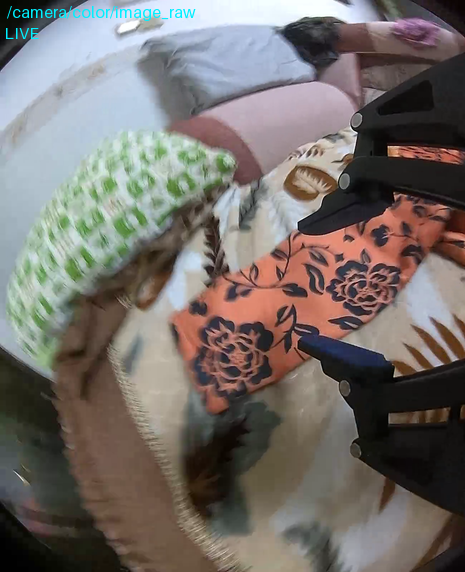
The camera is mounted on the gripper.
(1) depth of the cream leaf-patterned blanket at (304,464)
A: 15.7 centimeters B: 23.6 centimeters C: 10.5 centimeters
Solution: C
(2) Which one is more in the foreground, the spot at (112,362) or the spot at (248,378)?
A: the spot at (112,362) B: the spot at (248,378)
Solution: B
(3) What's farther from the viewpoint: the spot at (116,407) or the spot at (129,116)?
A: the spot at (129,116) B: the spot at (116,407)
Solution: A
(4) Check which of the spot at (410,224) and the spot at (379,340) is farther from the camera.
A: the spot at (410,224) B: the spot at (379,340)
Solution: A
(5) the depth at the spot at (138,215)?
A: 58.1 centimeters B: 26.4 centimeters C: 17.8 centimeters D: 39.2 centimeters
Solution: B
